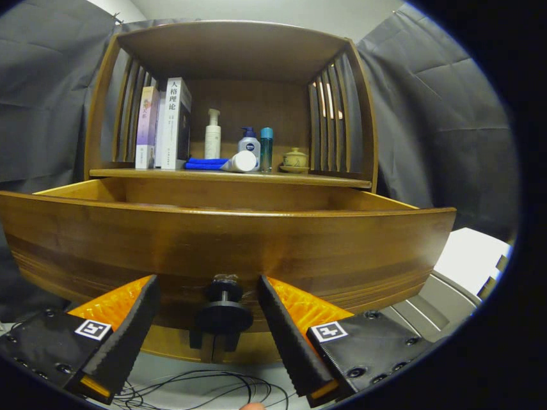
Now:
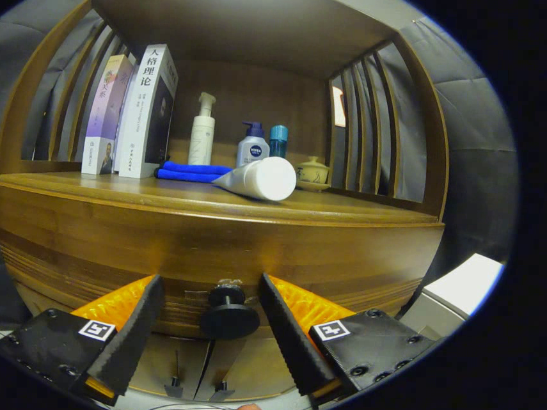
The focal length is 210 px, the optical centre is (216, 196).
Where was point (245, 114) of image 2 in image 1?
[245, 118]
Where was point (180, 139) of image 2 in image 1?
[198, 142]
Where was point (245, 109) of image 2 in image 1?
[244, 114]
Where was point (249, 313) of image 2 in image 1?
on the gripper
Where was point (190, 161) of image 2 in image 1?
[206, 156]
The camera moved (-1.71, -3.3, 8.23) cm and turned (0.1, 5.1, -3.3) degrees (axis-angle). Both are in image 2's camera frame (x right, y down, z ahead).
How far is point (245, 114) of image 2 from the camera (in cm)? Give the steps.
Same point in image 1: (245, 118)
Lens distortion: too large to triangulate
Depth by eye ≈ 56.9 cm
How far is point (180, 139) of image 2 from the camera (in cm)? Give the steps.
Same point in image 1: (198, 142)
Lens distortion: too large to triangulate
Depth by eye ≈ 56.7 cm
